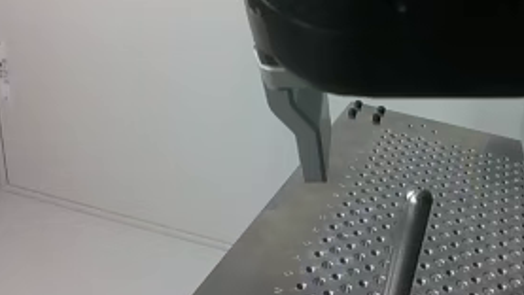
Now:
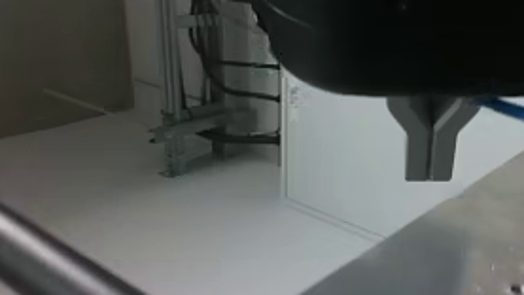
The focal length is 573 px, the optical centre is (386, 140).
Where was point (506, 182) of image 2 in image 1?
out of view
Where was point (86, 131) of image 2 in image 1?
out of view
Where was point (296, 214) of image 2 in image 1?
[23, 202]
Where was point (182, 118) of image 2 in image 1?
out of view
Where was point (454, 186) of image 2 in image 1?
[204, 162]
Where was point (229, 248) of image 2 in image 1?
out of view
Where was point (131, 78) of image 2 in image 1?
out of view
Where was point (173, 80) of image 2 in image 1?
out of view
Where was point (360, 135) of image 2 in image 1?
[91, 113]
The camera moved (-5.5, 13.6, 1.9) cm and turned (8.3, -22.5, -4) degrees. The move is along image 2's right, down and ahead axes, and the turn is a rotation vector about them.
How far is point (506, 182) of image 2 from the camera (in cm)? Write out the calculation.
Same point in image 1: out of view, so can't triangulate
Estimated depth ≈ 33.3 cm
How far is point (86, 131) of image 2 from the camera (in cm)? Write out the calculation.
Same point in image 1: out of view, so can't triangulate
Estimated depth ≈ 219.3 cm
